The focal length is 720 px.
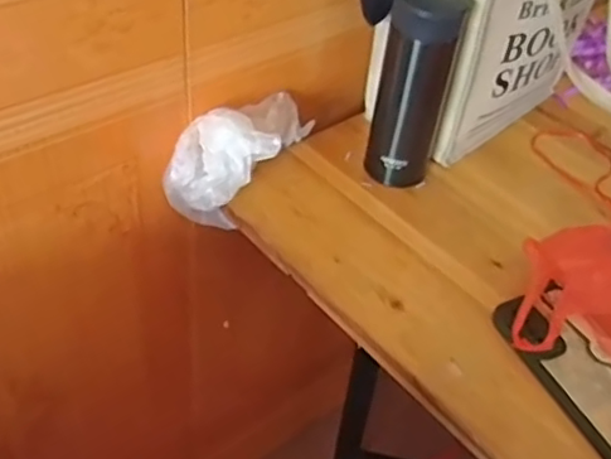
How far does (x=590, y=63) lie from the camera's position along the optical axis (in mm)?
939

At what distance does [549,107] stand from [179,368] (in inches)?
22.26

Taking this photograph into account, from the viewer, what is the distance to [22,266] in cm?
65.4

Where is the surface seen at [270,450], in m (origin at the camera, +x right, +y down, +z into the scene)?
(-0.060, 0.378, 1.263)

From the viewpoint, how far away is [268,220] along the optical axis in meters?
0.672

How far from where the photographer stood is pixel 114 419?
0.930 meters

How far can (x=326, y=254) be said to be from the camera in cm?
65.2

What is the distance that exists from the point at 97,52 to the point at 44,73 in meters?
0.047

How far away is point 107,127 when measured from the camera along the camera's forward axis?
63.1 centimetres

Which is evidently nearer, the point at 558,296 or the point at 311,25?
the point at 558,296

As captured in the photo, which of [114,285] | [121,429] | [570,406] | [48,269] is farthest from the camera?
[121,429]

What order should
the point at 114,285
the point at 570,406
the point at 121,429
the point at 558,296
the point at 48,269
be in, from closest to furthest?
1. the point at 570,406
2. the point at 558,296
3. the point at 48,269
4. the point at 114,285
5. the point at 121,429

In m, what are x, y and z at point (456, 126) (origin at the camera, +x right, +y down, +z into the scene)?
(0.153, -0.104, 0.724)

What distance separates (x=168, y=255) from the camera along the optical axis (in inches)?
30.39

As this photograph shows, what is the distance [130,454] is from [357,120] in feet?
1.842

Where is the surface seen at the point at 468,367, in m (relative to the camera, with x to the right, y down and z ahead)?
(0.128, 0.108, 0.571)

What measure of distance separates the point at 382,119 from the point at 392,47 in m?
0.076

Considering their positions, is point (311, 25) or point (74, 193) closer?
point (74, 193)

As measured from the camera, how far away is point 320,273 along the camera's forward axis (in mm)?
635

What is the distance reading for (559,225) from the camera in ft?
2.336

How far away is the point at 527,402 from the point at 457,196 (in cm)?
23.8

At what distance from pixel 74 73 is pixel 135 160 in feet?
0.384
